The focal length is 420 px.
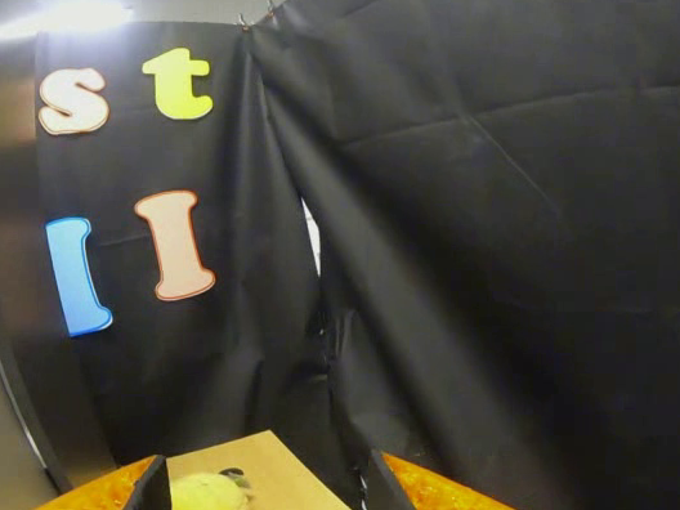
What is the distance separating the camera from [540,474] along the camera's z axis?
23.03 inches

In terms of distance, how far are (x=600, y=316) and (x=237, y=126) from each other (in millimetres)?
1106

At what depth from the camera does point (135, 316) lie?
0.93 meters

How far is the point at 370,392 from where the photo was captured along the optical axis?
96.9cm

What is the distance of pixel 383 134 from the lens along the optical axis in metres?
0.83

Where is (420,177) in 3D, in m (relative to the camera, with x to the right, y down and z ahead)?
(0.156, -0.168, 0.764)

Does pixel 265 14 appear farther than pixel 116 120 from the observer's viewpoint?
Yes

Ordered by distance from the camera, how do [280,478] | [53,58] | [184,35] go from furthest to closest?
[184,35], [53,58], [280,478]

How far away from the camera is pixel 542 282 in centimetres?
58.8

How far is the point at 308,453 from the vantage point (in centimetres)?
104.1

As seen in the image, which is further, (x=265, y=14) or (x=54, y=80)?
(x=265, y=14)

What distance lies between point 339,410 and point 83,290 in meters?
0.74

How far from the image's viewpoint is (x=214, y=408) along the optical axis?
104.3cm

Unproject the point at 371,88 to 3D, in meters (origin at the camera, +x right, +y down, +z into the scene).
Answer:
(0.081, -0.411, 0.832)

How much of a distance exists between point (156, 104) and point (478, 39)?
0.87 metres

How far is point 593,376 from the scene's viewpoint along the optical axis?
522 millimetres

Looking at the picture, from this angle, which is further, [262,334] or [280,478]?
[262,334]

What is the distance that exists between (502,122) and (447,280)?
0.34 m

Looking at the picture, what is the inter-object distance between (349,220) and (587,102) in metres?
0.63

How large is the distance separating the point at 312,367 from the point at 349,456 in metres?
0.30

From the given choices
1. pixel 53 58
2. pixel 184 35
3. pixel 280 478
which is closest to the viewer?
pixel 280 478

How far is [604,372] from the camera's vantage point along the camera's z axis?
0.51 m

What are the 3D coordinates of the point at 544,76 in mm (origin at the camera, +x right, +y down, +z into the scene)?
(327, -314, 527)
